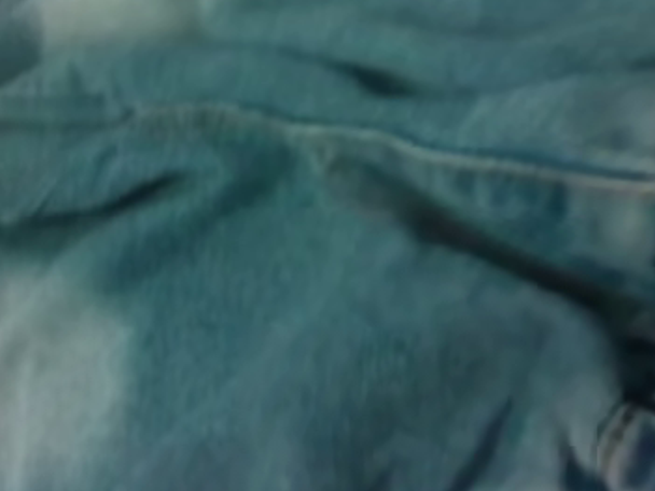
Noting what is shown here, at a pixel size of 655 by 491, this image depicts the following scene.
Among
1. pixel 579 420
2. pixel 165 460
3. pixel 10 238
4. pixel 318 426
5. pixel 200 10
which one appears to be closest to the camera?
pixel 579 420

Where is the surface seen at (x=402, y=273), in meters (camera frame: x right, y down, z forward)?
(0.019, 0.007, 0.294)

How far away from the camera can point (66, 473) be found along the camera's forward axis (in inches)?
15.20

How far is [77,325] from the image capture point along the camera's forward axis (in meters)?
0.406

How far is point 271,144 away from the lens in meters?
0.343

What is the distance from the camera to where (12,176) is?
1.492ft

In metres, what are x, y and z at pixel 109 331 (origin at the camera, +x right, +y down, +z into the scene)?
(-0.076, 0.030, 0.391)

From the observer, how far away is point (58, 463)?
0.391m

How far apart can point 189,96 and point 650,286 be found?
174 millimetres

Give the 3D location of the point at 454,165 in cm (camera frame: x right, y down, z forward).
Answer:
(3.1, -2.0, 27.7)

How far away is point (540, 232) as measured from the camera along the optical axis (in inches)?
10.24

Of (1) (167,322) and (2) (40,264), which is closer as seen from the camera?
(1) (167,322)

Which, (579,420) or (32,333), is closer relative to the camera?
(579,420)

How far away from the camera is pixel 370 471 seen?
0.289 metres

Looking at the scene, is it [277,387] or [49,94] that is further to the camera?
[49,94]

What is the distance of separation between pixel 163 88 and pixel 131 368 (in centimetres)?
9.4

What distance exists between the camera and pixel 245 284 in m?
0.347

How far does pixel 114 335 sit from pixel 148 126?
7.3cm

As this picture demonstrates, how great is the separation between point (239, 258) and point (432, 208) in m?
0.085

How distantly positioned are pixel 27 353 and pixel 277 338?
5.48 inches

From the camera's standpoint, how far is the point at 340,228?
320mm

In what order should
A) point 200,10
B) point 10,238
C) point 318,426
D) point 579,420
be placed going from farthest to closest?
point 10,238 → point 200,10 → point 318,426 → point 579,420

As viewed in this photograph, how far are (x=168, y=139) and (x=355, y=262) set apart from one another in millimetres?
99
